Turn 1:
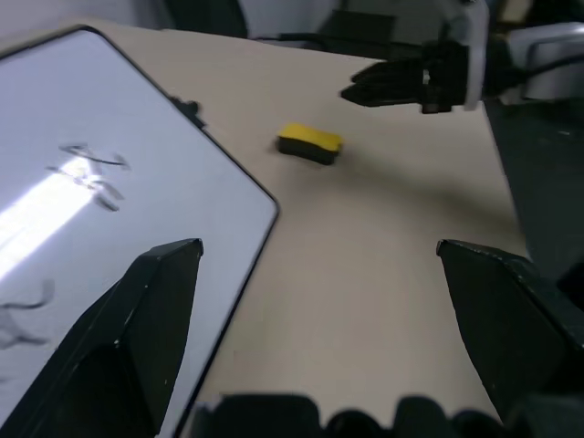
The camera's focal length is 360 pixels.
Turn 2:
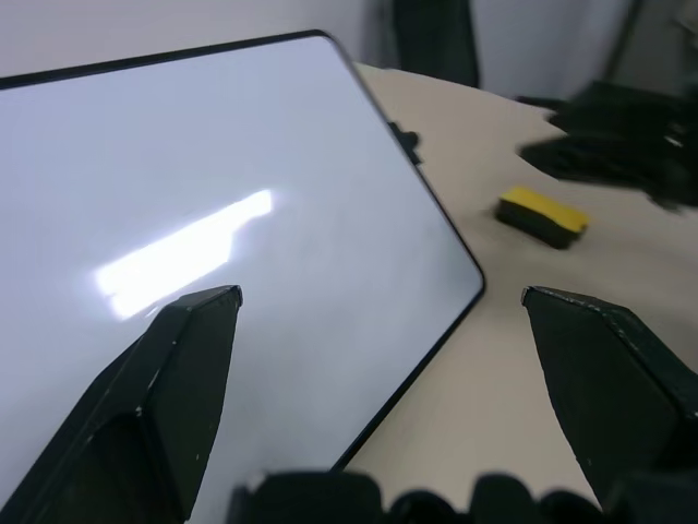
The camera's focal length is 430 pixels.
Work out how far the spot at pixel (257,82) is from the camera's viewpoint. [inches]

Approx. 8.8 inches

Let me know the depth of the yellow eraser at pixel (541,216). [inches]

Approx. 13.6 inches

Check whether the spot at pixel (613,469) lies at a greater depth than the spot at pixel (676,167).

No

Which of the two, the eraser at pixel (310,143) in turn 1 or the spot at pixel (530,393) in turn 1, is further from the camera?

The eraser at pixel (310,143) in turn 1

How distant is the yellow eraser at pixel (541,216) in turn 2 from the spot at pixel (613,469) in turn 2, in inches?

Approx. 11.9 inches

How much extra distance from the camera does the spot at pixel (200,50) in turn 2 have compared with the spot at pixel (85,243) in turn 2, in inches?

Approx. 2.2 inches

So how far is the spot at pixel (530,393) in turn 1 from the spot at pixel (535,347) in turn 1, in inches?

Approx. 0.4 inches

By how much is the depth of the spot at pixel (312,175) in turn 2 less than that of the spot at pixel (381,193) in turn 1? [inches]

5.0 inches

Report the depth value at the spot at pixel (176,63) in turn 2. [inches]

Approx. 7.9 inches

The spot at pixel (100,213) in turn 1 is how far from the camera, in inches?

Approx. 7.8 inches

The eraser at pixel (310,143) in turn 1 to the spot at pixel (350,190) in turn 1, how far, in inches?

Approx. 2.6 inches

